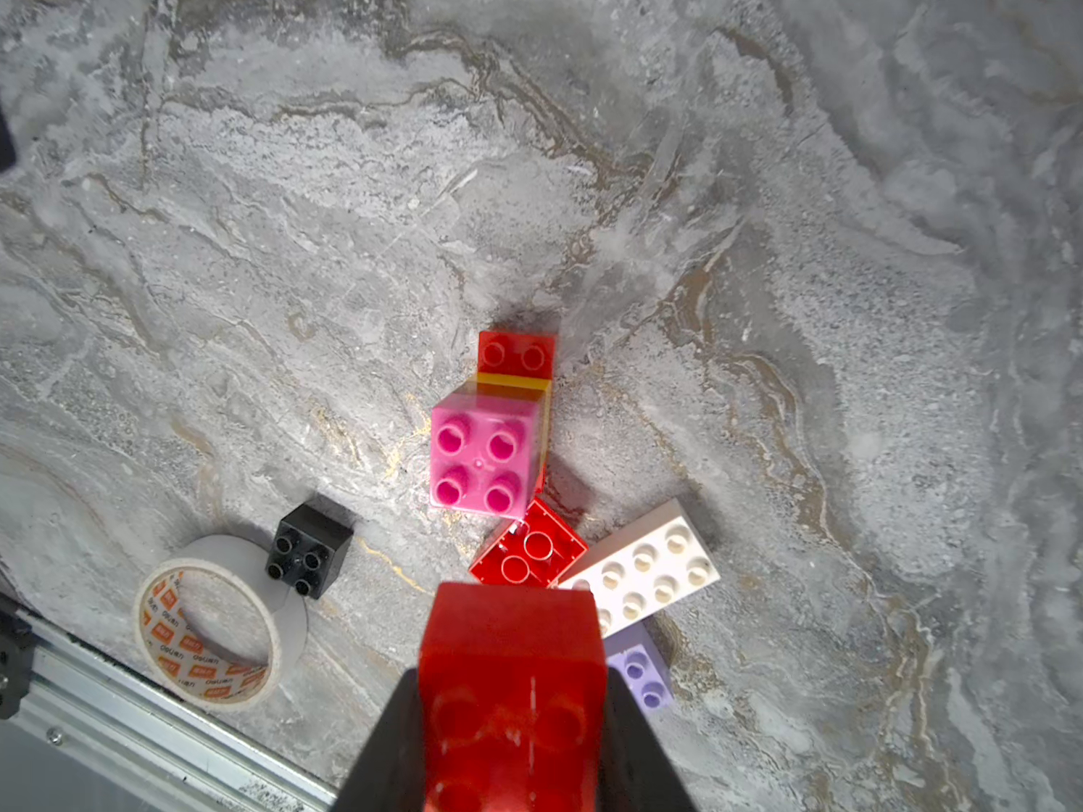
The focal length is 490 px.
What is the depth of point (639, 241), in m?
0.200
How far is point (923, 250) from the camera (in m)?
0.184
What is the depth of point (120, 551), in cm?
28.7
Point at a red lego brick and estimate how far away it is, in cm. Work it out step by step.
Position in the image: (515, 672)
Edge pixels: (421, 698), (603, 712)
Apparent span = √((603 - 421)² + (712 - 698)²) = 183 px
Real span ≈ 3.1 cm
Depth = focal length × real span / apparent span = 490 × 3.1 / 183 = 8.3 cm
